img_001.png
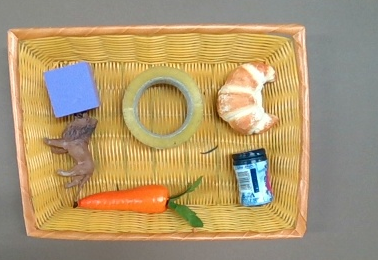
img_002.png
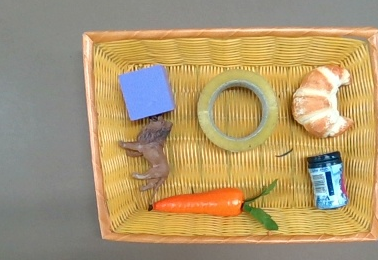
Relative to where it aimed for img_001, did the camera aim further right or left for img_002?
left
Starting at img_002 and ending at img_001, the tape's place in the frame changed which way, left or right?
left
